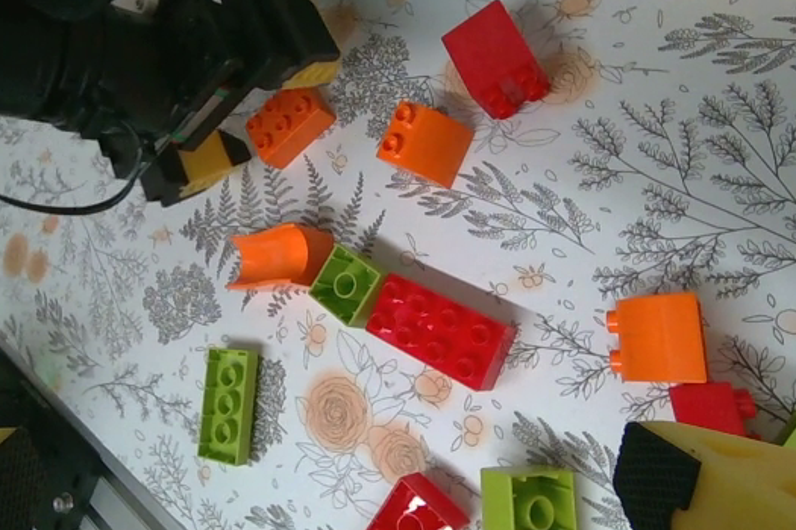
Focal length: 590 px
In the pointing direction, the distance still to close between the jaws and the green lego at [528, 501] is 9 centimetres.
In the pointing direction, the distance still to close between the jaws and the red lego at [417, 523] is 11 centimetres.
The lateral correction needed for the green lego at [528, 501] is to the right.
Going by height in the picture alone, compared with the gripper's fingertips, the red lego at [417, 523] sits lower.
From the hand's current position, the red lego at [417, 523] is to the right.
